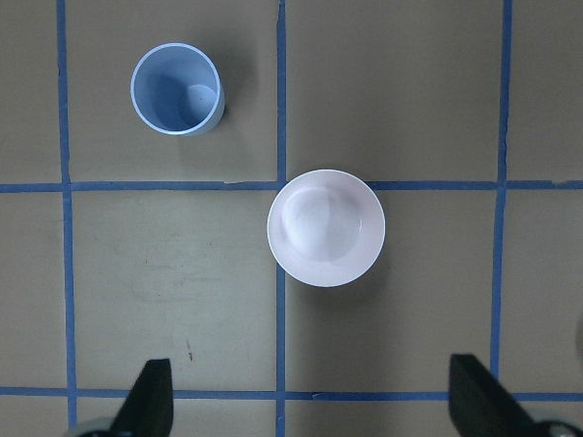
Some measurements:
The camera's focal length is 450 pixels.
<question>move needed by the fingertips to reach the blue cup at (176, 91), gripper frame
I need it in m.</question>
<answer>0.117 metres left, 0.140 metres up and 0.343 metres forward in the hand's frame.</answer>
